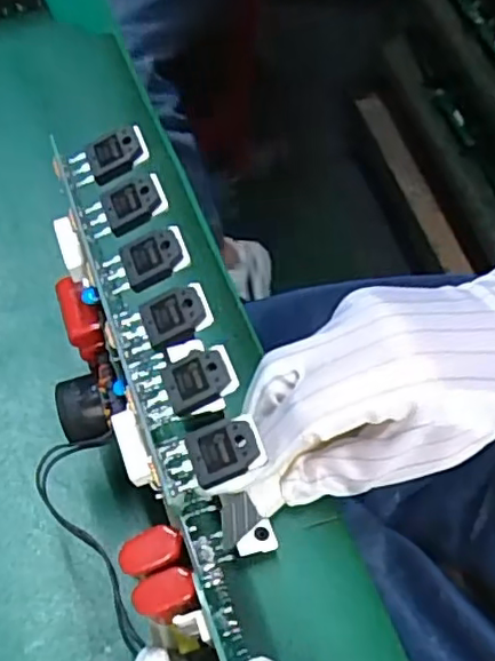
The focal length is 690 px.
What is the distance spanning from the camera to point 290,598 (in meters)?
0.281

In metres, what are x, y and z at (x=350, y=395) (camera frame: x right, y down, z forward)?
(0.037, 0.026, 0.262)

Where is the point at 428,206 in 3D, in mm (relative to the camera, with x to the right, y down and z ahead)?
(301, -197, 1279)

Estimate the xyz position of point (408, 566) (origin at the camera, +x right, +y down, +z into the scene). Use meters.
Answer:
(0.086, 0.129, 0.366)

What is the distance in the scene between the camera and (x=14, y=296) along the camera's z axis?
0.347 m

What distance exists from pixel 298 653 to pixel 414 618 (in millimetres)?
117

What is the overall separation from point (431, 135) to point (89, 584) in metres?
1.094

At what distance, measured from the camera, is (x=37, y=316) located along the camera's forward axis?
342mm

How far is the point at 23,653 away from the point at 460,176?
106.7 cm

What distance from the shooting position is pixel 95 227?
0.230 meters

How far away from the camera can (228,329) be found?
1.168 ft

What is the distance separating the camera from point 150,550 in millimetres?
185

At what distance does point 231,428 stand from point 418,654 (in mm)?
240

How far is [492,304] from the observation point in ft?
0.972

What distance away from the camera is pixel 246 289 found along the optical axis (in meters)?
1.116

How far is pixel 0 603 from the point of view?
0.880 ft
